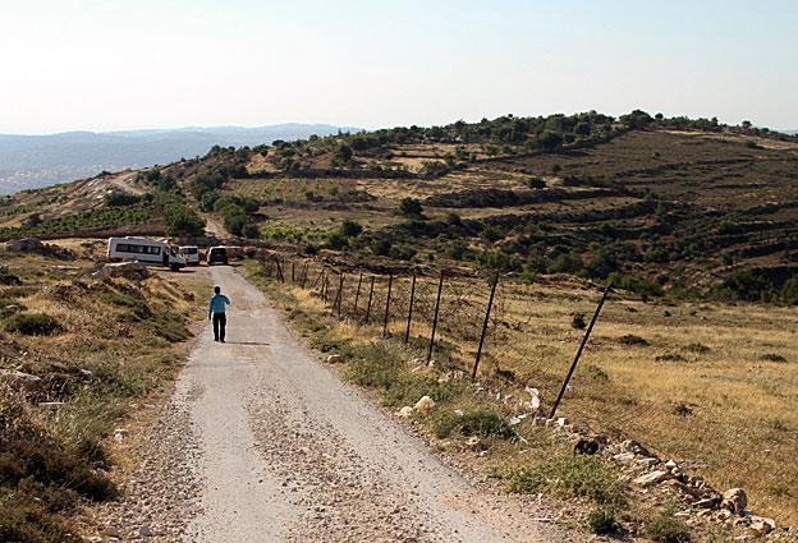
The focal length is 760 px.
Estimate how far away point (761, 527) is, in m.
8.070
